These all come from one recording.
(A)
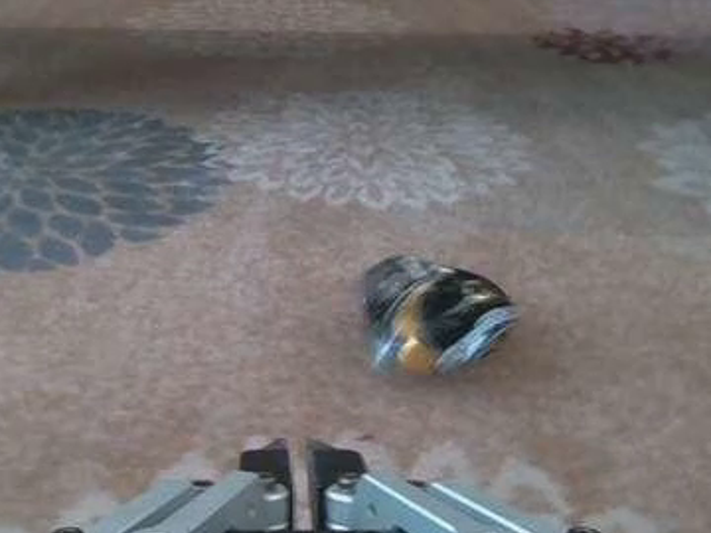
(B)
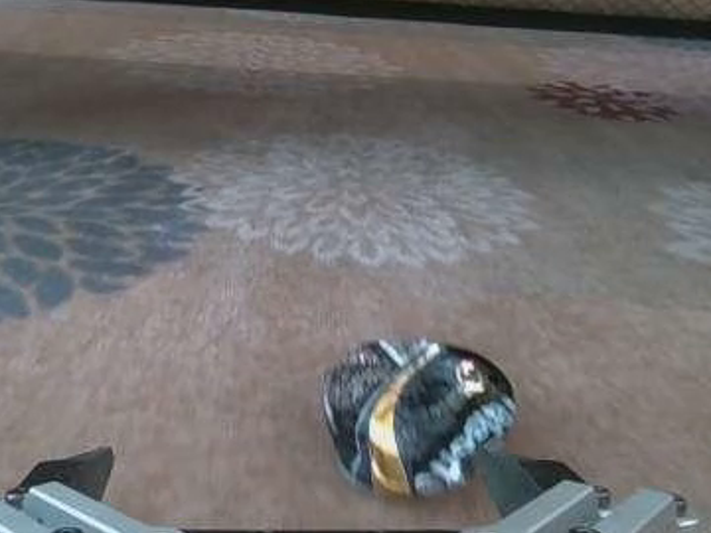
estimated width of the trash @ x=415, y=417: 9 cm
